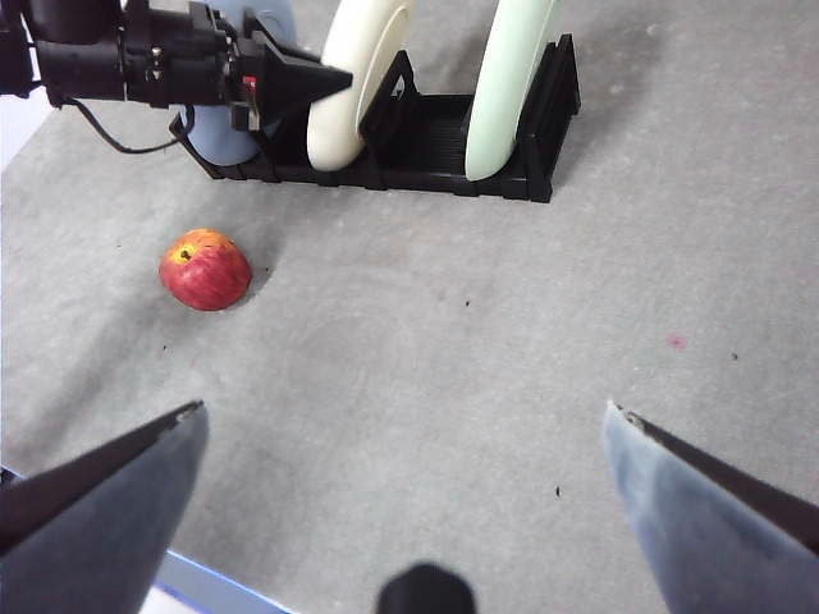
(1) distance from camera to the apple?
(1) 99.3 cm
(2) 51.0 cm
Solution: (2) 51.0 cm
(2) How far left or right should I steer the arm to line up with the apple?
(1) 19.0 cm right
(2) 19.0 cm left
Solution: (2) 19.0 cm left
